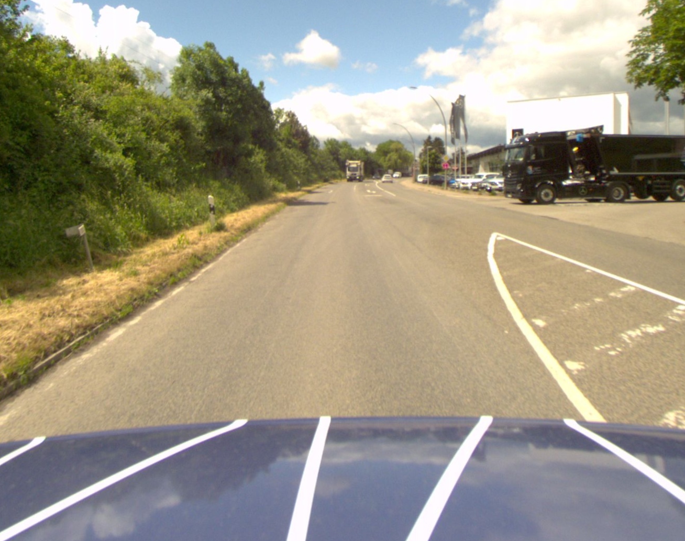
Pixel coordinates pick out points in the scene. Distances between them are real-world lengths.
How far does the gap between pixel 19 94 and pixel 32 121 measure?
728 millimetres

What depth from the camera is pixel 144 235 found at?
37.3ft

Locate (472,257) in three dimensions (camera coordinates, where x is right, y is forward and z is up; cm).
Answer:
(244, 927, 29)

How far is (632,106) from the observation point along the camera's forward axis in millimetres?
63145

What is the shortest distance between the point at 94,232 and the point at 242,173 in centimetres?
1977

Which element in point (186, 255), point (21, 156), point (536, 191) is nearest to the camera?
point (186, 255)

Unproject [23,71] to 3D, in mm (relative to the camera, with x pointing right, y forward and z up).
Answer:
(-7525, 10265, 4624)

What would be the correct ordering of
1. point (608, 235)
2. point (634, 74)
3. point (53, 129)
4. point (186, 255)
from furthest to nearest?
point (634, 74) > point (608, 235) > point (53, 129) > point (186, 255)

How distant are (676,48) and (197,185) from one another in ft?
58.8

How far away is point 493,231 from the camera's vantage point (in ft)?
44.4

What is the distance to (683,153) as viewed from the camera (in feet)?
83.6

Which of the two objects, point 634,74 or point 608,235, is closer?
point 608,235

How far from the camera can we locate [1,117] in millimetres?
9768

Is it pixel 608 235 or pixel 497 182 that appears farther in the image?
pixel 497 182

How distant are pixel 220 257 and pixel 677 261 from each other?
29.3 ft

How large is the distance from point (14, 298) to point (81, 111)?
32.3 feet

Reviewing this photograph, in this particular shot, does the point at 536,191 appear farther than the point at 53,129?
Yes

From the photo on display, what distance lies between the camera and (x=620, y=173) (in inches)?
962

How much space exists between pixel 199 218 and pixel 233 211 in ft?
14.8

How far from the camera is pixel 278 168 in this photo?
141 feet

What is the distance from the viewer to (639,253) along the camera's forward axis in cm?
1031

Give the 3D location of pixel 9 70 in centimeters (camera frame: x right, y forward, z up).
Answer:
(-743, 969, 439)

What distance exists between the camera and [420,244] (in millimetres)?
10985
